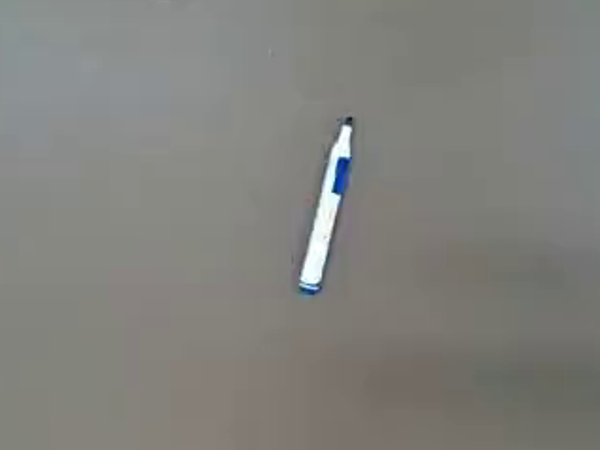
### How much distance separates the camera from point x=169, y=367? (in cm) Number only.
58.3

### How far would I have to move to get from point x=307, y=135 to point x=458, y=341 in a straight line? (in cm) Number only.
19.9

### From this vantage point, how far off is point x=339, y=87? (in cm) Number only.
56.3

### Estimate the distance between the camera and point x=76, y=405. (in cm) Number only.
58.7

### Estimate the distance between the camera and point x=307, y=135. (in cm) Number only.
56.6

